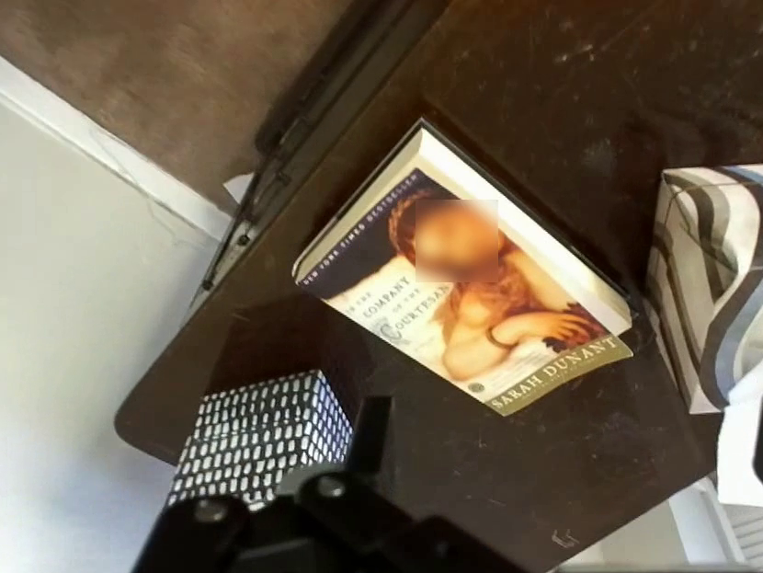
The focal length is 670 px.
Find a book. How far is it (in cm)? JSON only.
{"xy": [434, 260], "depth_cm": 44.1}
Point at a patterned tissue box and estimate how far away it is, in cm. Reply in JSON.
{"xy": [270, 424], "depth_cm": 52.5}
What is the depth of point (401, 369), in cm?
57.8
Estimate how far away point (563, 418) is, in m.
0.624
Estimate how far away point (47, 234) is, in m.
1.004
